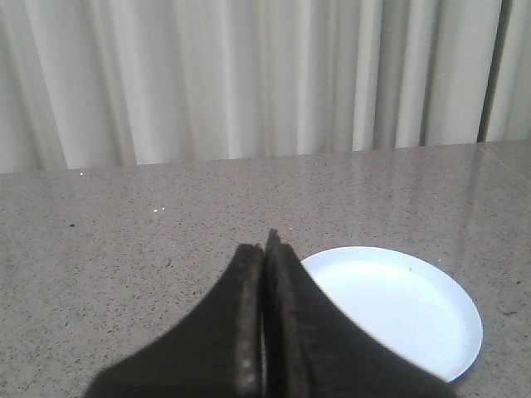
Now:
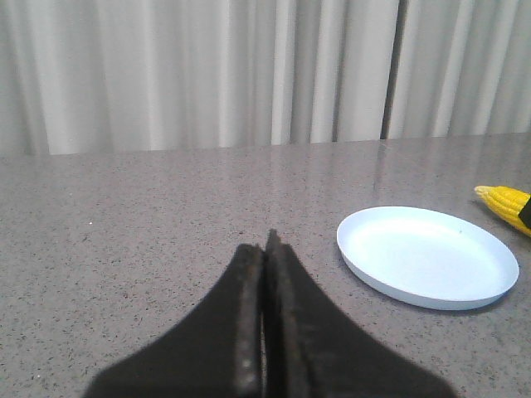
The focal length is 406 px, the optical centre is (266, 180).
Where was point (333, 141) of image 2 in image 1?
[421, 145]
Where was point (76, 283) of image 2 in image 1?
[160, 315]
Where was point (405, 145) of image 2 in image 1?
[507, 150]
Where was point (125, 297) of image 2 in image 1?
hidden
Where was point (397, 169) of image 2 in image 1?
[498, 183]
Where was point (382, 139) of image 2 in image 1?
[479, 142]
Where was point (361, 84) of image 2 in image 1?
[455, 82]
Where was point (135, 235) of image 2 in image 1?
[215, 261]
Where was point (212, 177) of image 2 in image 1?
[290, 192]
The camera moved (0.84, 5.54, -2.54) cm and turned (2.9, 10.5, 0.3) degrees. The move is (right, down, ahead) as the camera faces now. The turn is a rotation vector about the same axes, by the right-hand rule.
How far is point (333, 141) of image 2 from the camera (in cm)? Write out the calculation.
Match in image 1: (421, 145)
Lens distortion: small
Without the rotation = (421, 145) rotated by (-2.9, -10.5, -0.3) degrees = (340, 166)
Shift in y = 166 - 141 = 25 px
Pixels from centre = 166 - 180 = -14 px
Depth = (focal length * move down - pixels from centre * move ahead) / shift = (406 * 5.54 - (-14) * (-2.54)) / 25 = (2249.24 - 35.56) / 25 = 2213.68 / 25 = 88.5 cm
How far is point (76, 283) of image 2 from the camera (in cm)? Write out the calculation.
Match in image 1: (160, 315)
Lens distortion: small
Without the rotation = (160, 315) rotated by (-2.9, -10.5, -0.3) degrees = (73, 349)
Shift in y = 349 - 283 = 66 px
Pixels from centre = 349 - 180 = 169 px
Depth = (focal length * move down - pixels from centre * move ahead) / shift = (406 * 5.54 - 169 * (-2.54)) / 66 = (2249.24 - (-429.26)) / 66 = 2678.5 / 66 = 40.6 cm
